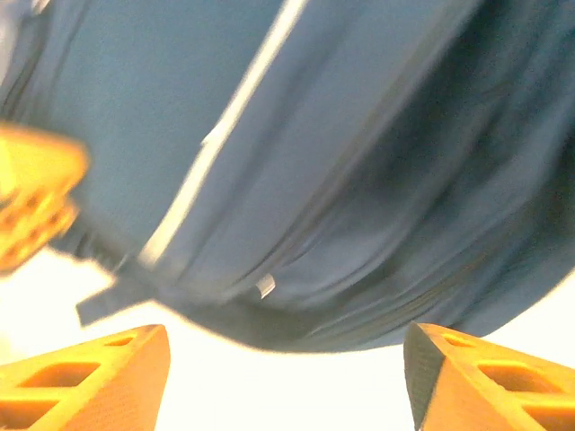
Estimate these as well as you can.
**Question:** Which one is closer up, pixel (257, 359) or pixel (106, 223)?
**Answer:** Pixel (106, 223).

**Question:** Distance of pixel (541, 309) from the lens? No need to be exact. Say it as you would aloud.
**Answer:** Seventeen centimetres.

**Question:** dist pixel (415, 333) to pixel (126, 204)? No need to be exact. Say it as you would aloud.
**Answer:** Thirteen centimetres.

**Question:** Tell me which of pixel (64, 278) and pixel (415, 333) is more distant from the lens.
**Answer:** Pixel (64, 278).

**Question:** Please compute the straight-line distance between pixel (541, 309) and pixel (106, 223). No need to be exact. Say it as you would aloud.
**Answer:** Twenty-one centimetres.

